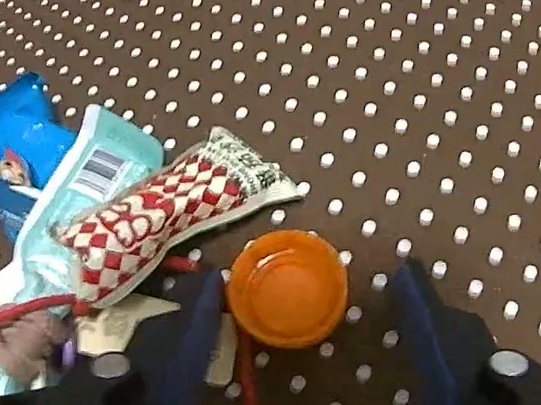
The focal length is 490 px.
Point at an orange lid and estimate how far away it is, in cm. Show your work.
Location: (285, 295)
Endpoints: (287, 229), (287, 349)
Size in pixels = 349 - 229 = 120 px
True size ≈ 3.0 cm
Distance from the camera = focal length · true size / size in pixels = 490 · 3.0 / 120 = 12.2 cm
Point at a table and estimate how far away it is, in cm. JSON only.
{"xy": [464, 108], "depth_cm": 15.5}
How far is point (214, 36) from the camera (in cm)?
18.6
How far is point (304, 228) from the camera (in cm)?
13.8
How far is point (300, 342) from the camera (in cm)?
11.0
